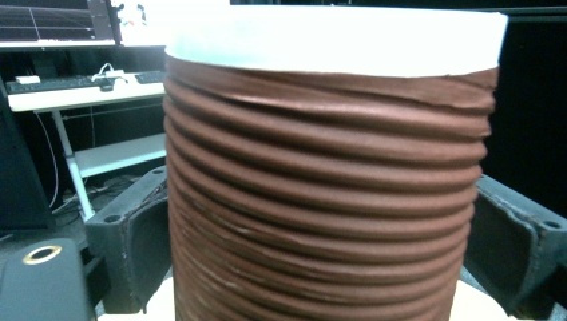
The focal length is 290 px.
Distance of the spot at (23, 18) from the lens, in m? Round it. Use a full sentence.
Seen from the camera, the spot at (23, 18) lies at a depth of 1.2m.

In terms of depth, which comes first from the camera: the spot at (523, 117) or the spot at (54, 34)? Use a full sentence.
The spot at (523, 117) and the spot at (54, 34) differ in depth, and the closer of them is the spot at (523, 117).

In terms of distance to the camera, which is greater: the spot at (40, 68) or the spot at (111, 115)? Use a full sentence.
Of the spot at (40, 68) and the spot at (111, 115), the one farther from the camera is the spot at (111, 115).

